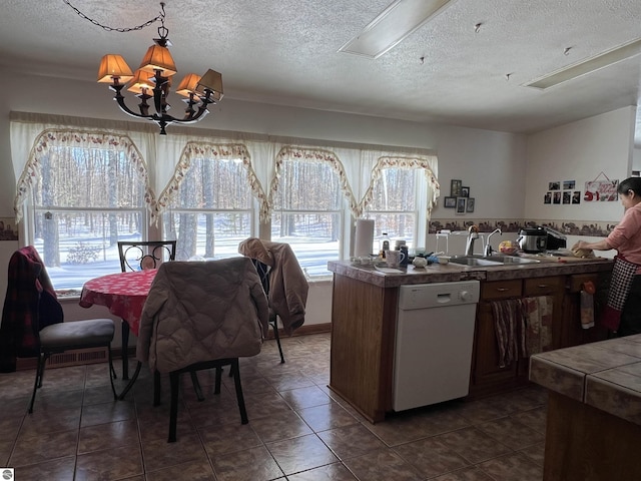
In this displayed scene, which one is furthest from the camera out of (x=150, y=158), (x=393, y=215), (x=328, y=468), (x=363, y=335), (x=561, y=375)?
(x=393, y=215)

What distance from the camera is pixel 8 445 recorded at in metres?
2.14

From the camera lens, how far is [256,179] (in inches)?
153

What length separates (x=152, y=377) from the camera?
3.07m

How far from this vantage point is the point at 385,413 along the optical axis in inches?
98.3

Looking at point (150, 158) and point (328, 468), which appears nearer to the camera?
point (328, 468)

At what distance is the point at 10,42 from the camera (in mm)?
2744

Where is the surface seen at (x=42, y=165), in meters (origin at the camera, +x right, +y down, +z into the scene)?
(-2.23, -0.60, 3.25)

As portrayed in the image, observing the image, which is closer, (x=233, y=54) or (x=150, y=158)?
(x=233, y=54)

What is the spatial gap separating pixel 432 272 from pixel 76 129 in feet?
9.75

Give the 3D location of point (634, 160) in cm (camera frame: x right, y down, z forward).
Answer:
(506, -128, 653)

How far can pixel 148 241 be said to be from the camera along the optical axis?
360 centimetres

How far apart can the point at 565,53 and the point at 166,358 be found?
11.4ft

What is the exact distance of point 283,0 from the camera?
2277 mm

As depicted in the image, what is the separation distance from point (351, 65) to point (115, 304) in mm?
2440

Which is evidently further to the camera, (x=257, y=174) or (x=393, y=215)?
(x=393, y=215)

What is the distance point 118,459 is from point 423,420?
5.65 ft

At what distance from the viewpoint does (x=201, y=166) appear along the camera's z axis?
3754 millimetres

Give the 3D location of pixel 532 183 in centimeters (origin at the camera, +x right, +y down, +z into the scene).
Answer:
(282, -75, 540)

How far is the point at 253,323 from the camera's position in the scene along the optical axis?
235 centimetres

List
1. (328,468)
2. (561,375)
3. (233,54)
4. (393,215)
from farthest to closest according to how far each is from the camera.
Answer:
(393,215), (233,54), (328,468), (561,375)

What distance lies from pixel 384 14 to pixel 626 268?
246 centimetres

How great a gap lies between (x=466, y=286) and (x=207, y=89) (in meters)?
1.90
